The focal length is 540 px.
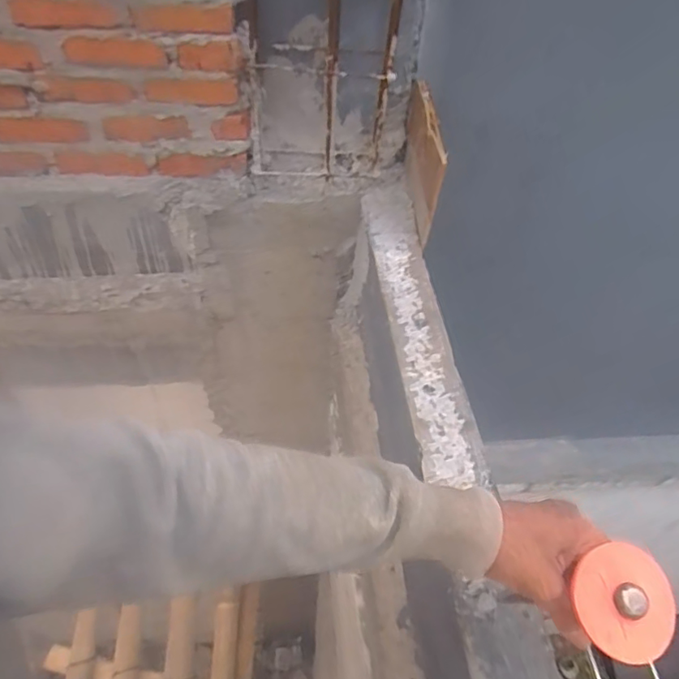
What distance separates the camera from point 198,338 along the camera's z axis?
1.246 metres

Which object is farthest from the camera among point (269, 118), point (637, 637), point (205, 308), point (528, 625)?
point (205, 308)

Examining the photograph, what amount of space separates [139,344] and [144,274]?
0.754 feet

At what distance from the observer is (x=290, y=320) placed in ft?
4.051

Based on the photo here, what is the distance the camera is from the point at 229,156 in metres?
0.927

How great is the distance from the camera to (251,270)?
43.79 inches

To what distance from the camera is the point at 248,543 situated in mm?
367

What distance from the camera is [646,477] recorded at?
1.880 meters

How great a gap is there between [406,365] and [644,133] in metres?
1.084

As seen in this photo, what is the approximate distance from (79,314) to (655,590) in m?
1.062

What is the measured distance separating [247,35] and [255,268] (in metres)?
0.425

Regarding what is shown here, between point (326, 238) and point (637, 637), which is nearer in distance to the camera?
point (637, 637)

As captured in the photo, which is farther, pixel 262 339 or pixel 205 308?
pixel 262 339

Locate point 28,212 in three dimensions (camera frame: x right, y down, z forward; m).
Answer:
(-0.535, -0.217, 0.906)

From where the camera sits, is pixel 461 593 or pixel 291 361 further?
pixel 291 361

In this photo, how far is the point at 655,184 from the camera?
1457 mm

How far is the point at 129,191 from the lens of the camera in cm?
92.3

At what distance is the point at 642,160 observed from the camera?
4.666 feet

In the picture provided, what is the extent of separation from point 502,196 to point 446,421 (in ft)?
3.169

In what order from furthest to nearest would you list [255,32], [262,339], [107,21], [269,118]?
[262,339] → [269,118] → [255,32] → [107,21]

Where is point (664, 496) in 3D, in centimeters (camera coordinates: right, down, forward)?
(115.8, 56.5, 197.2)

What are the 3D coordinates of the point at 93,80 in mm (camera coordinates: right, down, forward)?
(-364, -381, 790)

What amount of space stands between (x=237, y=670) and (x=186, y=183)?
1.115 m
